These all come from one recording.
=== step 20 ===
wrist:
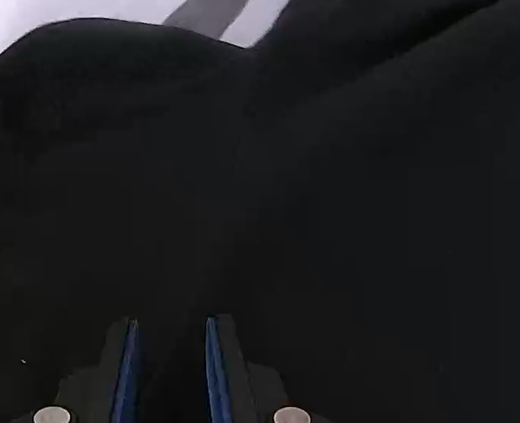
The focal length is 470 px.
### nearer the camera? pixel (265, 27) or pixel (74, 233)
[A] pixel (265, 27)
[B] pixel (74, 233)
B

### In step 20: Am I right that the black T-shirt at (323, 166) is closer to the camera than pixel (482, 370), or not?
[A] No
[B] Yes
A

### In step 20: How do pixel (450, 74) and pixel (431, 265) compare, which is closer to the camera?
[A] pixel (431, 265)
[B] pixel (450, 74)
A

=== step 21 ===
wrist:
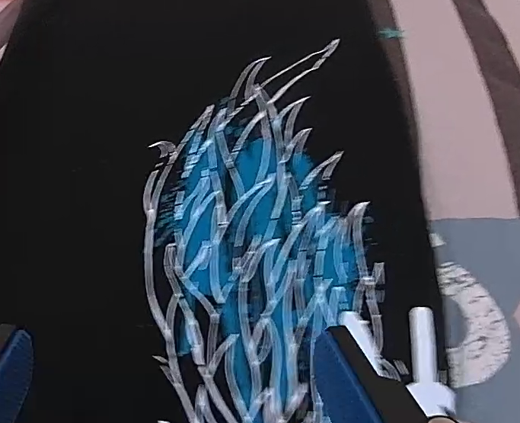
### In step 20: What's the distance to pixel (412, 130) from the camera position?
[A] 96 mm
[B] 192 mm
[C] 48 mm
B

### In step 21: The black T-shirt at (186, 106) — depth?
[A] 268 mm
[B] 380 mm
A

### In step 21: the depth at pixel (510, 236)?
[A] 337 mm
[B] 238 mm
B

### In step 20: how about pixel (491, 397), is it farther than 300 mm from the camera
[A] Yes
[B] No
B

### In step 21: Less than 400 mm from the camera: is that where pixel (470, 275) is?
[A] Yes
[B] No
A

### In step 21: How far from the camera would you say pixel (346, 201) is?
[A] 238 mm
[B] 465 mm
A

